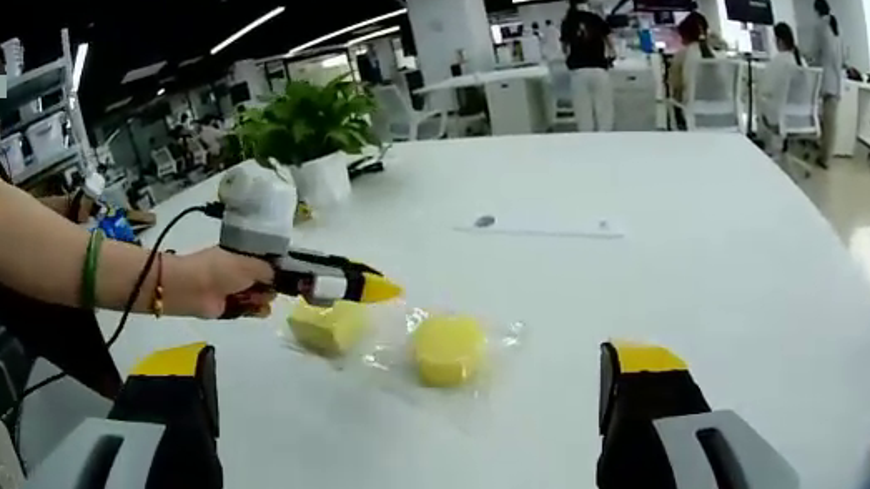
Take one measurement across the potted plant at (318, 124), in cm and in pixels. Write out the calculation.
Physical size ≈ 26.7 cm
Edge pixels: (286, 165), (352, 82)
Size in pixels = sqrt((352 - 286)^2 + (165 - 82)^2) = 106 px
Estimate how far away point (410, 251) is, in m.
0.589
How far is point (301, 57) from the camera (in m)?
5.410
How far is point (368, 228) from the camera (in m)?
0.713
